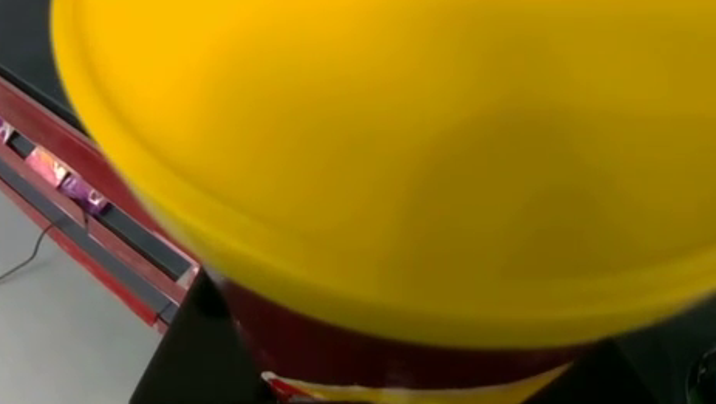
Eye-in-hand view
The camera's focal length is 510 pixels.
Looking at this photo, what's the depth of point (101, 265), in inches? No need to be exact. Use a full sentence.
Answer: The distance from the camera to point (101, 265) is 48 inches.
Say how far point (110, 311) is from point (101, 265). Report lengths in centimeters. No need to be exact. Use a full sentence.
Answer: The vector from point (110, 311) to point (101, 265) has a length of 12 centimeters.
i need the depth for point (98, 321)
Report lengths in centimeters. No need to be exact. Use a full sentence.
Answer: Measured from the camera, point (98, 321) is 124 centimeters away.
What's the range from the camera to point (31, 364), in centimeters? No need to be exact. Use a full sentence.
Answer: The range from the camera to point (31, 364) is 121 centimeters.
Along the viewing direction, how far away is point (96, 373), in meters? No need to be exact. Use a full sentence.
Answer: In this image, the depth of point (96, 373) is roughly 1.18 meters.
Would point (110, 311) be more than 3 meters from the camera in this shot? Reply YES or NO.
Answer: NO
